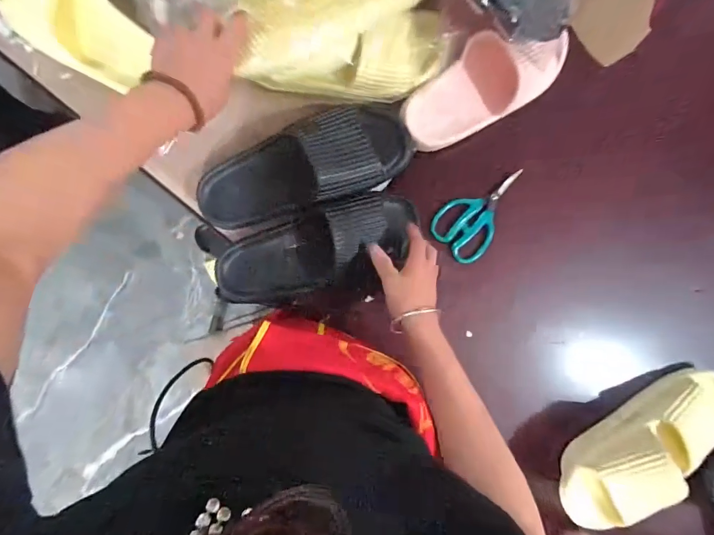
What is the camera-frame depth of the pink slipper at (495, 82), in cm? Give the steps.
Edges: (403, 122), (568, 33)
Actual size parallel to the image plane ≈ 23.8 cm
Size in pixels = √((568 - 403)² + (122 - 33)²) = 187 px
Focal length ≈ 370 px
Distance from the camera = focal length × actual size / size in pixels = 370 × 23.8 / 187 = 47.1 cm
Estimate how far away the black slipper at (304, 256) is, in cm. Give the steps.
Edges: (216, 265), (416, 222)
Actual size parallel to the image plane ≈ 26.8 cm
Size in pixels = √((416 - 216)² + (265 - 222)²) = 205 px
Distance from the camera = focal length × actual size / size in pixels = 370 × 26.8 / 205 = 48.4 cm
